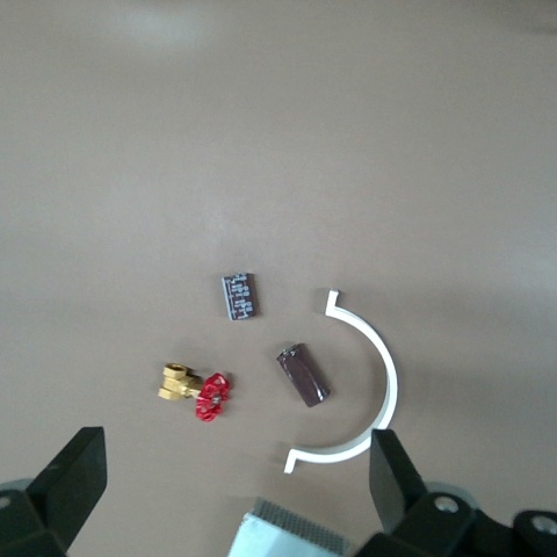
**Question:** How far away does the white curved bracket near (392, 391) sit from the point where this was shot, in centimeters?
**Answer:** 45.3 cm

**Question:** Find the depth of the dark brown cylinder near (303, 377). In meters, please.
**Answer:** 0.458 m

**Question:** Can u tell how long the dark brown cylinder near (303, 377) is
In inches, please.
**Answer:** 2.6 in

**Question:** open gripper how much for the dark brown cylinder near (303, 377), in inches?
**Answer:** 1.2 in

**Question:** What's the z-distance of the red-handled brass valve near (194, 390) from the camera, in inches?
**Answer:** 18.9 in

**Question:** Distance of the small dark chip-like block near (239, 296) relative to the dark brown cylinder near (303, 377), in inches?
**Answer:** 4.2 in

